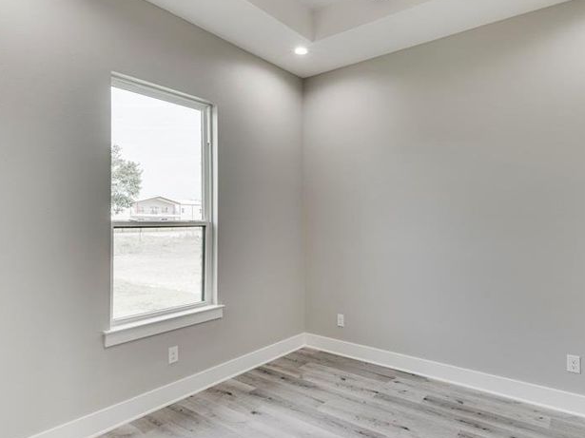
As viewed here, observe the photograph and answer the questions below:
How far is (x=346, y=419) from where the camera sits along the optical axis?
2.67 metres

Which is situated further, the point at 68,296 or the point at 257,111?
the point at 257,111

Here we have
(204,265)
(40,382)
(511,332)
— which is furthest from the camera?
(204,265)

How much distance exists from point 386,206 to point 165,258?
1.95 meters

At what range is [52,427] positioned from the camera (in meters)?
2.44

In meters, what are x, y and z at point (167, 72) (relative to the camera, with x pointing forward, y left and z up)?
(3.03, 0.92, 1.10)

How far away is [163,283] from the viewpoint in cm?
311

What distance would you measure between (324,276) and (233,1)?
8.52 feet

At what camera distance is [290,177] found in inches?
161

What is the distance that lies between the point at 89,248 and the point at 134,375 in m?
0.95

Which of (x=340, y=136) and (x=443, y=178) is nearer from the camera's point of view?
(x=443, y=178)

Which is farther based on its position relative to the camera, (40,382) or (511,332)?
(511,332)

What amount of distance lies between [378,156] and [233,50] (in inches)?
63.1

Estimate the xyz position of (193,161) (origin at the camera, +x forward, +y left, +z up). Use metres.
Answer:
(3.34, 0.80, 0.48)

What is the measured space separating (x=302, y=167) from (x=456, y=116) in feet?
5.51

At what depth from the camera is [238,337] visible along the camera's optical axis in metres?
3.56

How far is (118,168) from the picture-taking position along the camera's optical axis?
112 inches

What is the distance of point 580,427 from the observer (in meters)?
2.40

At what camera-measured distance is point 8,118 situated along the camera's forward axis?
230cm

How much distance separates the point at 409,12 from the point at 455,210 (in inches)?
62.0

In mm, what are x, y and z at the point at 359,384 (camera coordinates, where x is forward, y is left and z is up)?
(3218, -564, -1376)

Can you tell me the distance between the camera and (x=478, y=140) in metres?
3.01

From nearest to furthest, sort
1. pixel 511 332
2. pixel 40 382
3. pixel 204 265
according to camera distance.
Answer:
pixel 40 382, pixel 511 332, pixel 204 265
